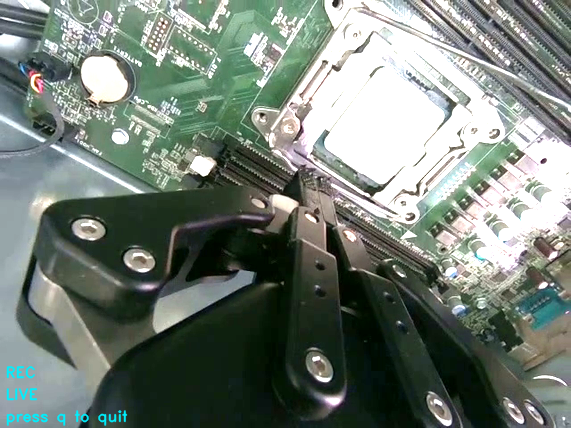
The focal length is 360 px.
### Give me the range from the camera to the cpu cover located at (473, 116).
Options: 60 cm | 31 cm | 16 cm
16 cm

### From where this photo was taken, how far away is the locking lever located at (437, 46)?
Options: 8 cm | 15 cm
15 cm

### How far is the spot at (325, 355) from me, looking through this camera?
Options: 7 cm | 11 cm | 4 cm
7 cm

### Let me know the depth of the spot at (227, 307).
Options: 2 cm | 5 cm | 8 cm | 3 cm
8 cm

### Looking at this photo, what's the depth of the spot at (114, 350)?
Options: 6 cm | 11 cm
6 cm

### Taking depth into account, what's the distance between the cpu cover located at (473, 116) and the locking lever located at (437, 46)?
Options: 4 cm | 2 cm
4 cm

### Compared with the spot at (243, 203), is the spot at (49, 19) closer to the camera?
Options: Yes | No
No

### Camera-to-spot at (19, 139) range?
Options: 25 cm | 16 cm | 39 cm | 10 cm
16 cm

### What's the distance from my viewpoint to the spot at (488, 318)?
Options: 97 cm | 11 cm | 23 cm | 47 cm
23 cm

